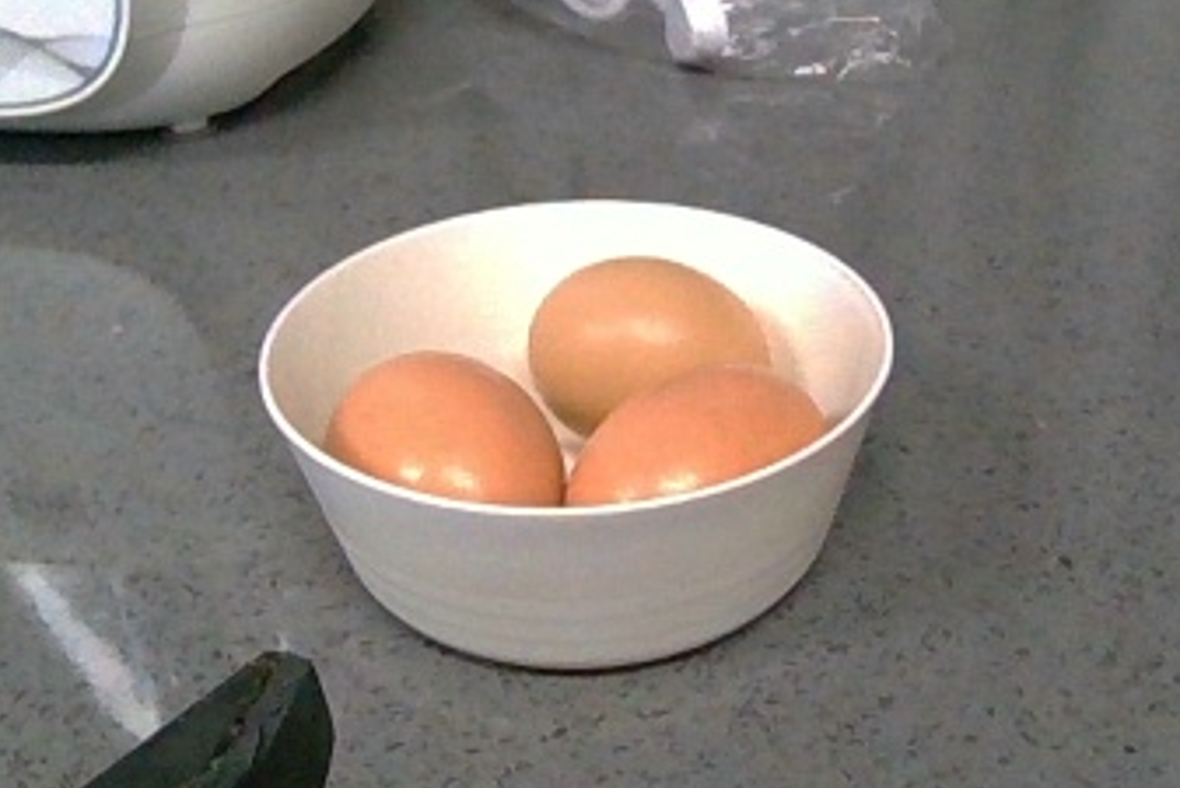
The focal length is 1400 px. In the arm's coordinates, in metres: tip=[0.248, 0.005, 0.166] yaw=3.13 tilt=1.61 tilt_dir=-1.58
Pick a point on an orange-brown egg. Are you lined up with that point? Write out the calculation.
Orange-brown egg: at (439, 422)
Spot straight below the gripper: below the picture
Error right in the picture ≈ -0.066 m
Error up in the picture ≈ 0.136 m
Picture right, in the arm's axes = (cos(yaw), sin(yaw)) = (cos(3.13), sin(3.13)) = (-1.000, 0.012)
Picture up, in the arm's axes = (-sin(yaw), cos(yaw)) = (-0.012, -1.000)
Move = error right · picture right + error up · picture up = -0.066 · (-1.000, 0.012) + 0.136 · (-0.012, -1.000) = (0.064, -0.137) m
Goal = tip + move = (0.248, 0.005) + (0.064, -0.137) = (0.312, -0.132) m
Length of the move = √(0.064² + (-0.137)²) = 0.151 m
Lined up (within 0.02 m)? 0.151 ≥ 0.02, so no
